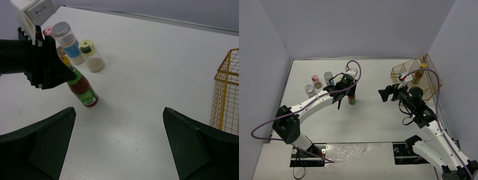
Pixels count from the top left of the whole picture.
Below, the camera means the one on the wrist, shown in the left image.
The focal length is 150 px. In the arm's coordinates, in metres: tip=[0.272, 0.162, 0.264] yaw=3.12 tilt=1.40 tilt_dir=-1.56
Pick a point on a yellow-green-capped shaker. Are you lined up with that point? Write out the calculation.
Yellow-green-capped shaker: pixel (90, 54)
Where the gripper would land if it went straight down: (139, 150)
Offset right in the image ≈ -0.124 m
Offset up in the image ≈ 0.272 m
Image right, in the arm's axes = (cos(yaw), sin(yaw)) = (cos(3.12), sin(3.12)) = (-1.000, 0.022)
Image up, in the arm's axes = (-sin(yaw), cos(yaw)) = (-0.022, -1.000)
Move = offset right * image right + offset up * image up = -0.124 * (-1.000, 0.022) + 0.272 * (-0.022, -1.000) = (0.118, -0.275) m
Goal = tip + move = (0.272, 0.162) + (0.118, -0.275) = (0.390, -0.113) m
Length of the move = sqrt(0.118^2 + (-0.275)^2) = 0.299 m
Lined up (within 0.02 m)? 0.299 >= 0.02, so no
